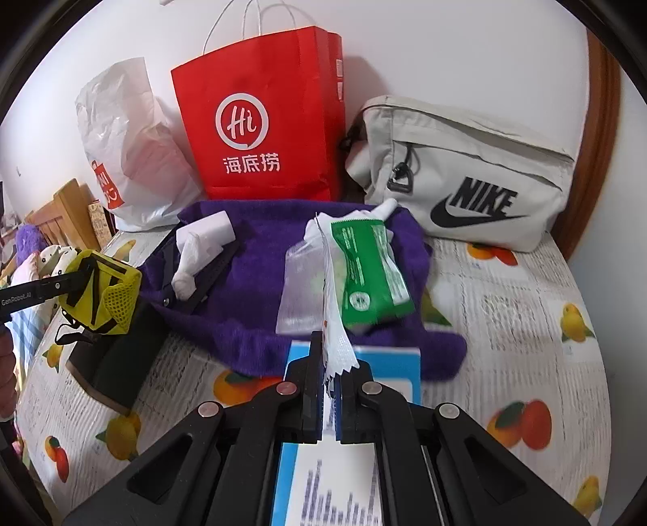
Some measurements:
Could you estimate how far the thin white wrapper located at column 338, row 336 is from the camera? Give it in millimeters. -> About 106 millimeters from the camera.
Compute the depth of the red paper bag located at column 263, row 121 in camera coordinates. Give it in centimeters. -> The red paper bag located at column 263, row 121 sits about 27.0 centimeters away.
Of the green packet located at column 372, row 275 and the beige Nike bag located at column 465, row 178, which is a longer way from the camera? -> The beige Nike bag, I'd say.
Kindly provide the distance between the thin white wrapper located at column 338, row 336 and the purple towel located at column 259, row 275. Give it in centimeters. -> I'd say 20.0 centimeters.
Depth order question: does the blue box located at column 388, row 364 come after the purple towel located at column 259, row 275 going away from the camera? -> No
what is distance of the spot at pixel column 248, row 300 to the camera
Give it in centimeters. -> The camera is 26.0 centimeters from the spot at pixel column 248, row 300.
